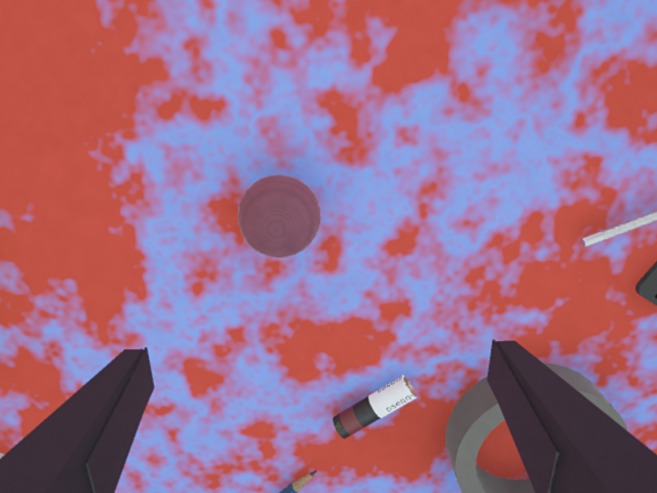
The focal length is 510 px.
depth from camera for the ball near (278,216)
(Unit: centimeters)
22.5 cm.
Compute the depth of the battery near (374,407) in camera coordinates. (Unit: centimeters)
29.3 cm.
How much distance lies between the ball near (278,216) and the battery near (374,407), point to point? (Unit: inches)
5.3 in.
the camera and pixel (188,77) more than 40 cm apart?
No.
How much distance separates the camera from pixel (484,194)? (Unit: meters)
0.264 m.
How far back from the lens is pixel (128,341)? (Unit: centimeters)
29.0 cm.
